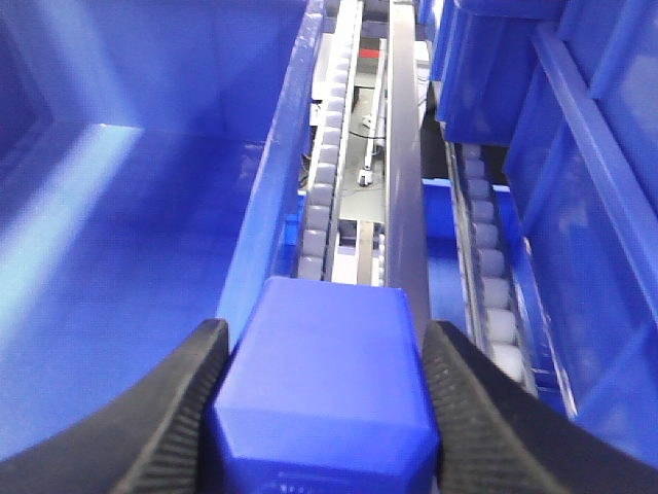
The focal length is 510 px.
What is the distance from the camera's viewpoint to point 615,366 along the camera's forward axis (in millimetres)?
318

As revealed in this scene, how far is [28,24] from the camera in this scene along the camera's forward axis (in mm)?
520

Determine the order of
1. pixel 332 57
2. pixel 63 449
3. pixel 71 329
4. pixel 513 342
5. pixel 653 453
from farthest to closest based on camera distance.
1. pixel 332 57
2. pixel 513 342
3. pixel 71 329
4. pixel 653 453
5. pixel 63 449

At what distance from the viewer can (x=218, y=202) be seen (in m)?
0.520

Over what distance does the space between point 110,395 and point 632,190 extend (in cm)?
37.5

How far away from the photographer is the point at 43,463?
0.204 feet

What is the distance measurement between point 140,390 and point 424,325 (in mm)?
326

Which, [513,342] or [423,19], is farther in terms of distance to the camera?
[423,19]

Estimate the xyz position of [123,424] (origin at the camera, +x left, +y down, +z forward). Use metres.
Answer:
(0.029, 0.027, 0.072)

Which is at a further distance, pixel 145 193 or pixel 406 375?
pixel 145 193

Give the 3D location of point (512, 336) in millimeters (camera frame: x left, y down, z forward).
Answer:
(-157, 90, 437)

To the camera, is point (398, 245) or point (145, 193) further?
point (145, 193)

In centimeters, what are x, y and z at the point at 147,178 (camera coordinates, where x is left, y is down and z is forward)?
(19.1, -5.5, 54.0)

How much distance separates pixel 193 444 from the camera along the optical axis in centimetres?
8.7

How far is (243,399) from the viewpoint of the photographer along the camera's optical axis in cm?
8.7

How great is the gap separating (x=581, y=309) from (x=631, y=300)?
0.226 ft

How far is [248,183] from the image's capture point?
0.542 m

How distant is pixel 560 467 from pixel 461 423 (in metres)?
0.023

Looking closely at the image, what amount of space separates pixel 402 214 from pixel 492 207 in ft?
0.385

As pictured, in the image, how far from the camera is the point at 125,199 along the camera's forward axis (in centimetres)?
51.7

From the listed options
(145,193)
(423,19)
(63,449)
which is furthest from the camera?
(423,19)

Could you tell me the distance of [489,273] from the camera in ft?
1.602
